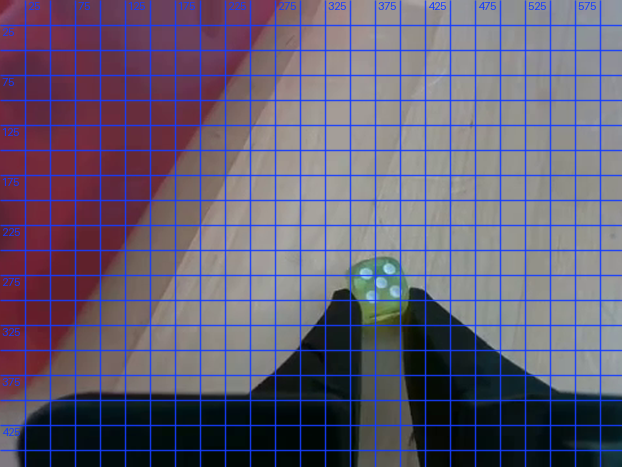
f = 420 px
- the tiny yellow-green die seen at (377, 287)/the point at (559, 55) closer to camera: the tiny yellow-green die seen at (377, 287)
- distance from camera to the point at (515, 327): 0.11 meters
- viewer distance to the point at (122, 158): 0.10 meters
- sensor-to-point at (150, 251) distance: 0.12 meters
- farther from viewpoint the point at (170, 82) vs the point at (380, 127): the point at (380, 127)
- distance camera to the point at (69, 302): 0.10 meters
